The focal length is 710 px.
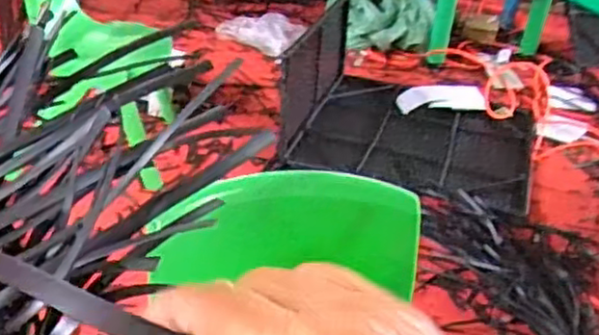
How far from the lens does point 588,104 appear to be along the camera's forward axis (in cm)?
199.5

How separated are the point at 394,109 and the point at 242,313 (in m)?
1.83

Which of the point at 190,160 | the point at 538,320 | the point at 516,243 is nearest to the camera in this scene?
the point at 538,320

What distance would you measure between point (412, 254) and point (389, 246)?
27mm

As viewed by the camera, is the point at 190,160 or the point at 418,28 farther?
the point at 418,28

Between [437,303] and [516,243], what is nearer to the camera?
[437,303]

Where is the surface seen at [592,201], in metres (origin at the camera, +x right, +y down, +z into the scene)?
(0.702, 0.082, 1.694)

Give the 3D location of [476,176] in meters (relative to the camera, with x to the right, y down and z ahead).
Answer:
(0.436, 0.023, 1.750)

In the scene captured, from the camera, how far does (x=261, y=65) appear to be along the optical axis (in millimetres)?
2211

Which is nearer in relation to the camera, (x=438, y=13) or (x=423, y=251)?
(x=423, y=251)

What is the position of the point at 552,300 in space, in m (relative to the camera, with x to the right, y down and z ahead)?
(0.462, 0.244, 1.295)

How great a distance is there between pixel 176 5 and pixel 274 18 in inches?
16.93

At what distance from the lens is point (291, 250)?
2.584 feet

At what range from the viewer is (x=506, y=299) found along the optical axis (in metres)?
1.34

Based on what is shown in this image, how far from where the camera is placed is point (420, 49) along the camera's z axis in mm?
2280

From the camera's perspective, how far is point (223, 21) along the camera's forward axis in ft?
7.92

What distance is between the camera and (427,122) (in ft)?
6.45

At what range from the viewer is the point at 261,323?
0.21m

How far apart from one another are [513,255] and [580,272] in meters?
0.16

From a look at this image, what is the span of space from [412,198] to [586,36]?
207.5cm

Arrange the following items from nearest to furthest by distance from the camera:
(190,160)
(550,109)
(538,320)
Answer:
(538,320) → (190,160) → (550,109)

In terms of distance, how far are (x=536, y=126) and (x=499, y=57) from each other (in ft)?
1.66

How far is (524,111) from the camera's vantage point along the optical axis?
2018mm
